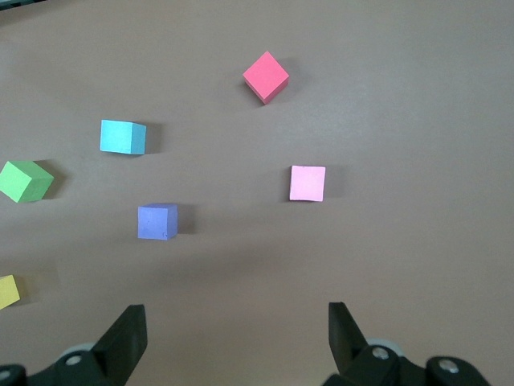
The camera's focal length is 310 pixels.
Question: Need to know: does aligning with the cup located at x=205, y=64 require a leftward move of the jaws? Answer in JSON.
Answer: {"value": null}

